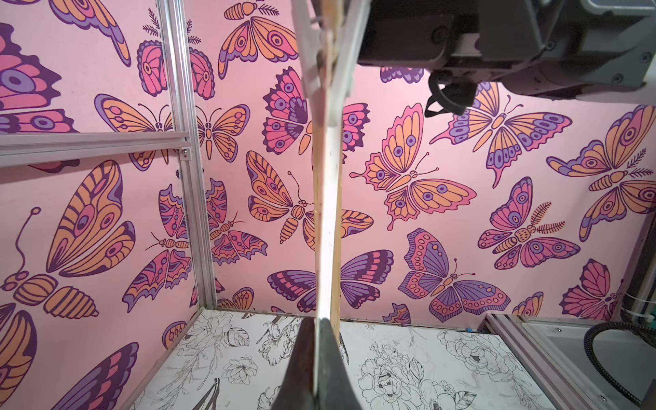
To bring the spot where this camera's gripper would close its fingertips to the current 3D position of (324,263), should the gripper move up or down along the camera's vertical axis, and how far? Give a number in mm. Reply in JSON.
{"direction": "up", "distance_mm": 32}

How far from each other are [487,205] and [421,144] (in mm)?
200

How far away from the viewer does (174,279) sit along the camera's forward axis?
53.0 centimetres

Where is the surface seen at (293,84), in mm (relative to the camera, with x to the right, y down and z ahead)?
(-50, -229, 485)

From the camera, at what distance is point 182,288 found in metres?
0.560

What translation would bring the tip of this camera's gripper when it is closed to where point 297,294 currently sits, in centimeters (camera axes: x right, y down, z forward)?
(-5.6, 18.7, 53.1)

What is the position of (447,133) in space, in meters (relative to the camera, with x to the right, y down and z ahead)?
(0.271, -0.133, 0.480)

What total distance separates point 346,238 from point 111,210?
1.504ft

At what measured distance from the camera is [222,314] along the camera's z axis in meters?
0.580

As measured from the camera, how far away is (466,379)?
1.403ft

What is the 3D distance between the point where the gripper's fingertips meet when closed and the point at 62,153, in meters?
0.382

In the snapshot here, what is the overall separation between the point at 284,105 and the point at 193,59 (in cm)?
21.7

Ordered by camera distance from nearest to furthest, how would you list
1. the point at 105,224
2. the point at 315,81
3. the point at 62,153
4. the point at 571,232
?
the point at 315,81 < the point at 62,153 < the point at 105,224 < the point at 571,232

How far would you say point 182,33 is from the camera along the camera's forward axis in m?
0.477

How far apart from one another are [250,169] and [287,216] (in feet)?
0.452

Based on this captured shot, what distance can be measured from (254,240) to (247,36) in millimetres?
431

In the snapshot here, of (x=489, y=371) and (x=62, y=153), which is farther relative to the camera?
(x=489, y=371)

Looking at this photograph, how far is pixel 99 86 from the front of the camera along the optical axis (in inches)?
14.02

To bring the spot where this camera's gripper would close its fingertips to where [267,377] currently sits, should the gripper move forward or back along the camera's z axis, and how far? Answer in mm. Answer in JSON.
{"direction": "forward", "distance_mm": 336}

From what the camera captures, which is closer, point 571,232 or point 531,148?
point 531,148

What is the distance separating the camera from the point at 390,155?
1.654 feet

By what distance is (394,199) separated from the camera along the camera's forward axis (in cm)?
52.9

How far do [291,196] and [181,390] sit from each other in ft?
1.311

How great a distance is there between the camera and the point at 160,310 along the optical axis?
0.490 meters

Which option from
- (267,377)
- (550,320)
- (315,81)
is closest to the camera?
(315,81)

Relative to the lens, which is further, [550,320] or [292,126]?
[550,320]

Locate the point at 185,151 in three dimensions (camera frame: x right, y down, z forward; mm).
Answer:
(-301, -106, 523)
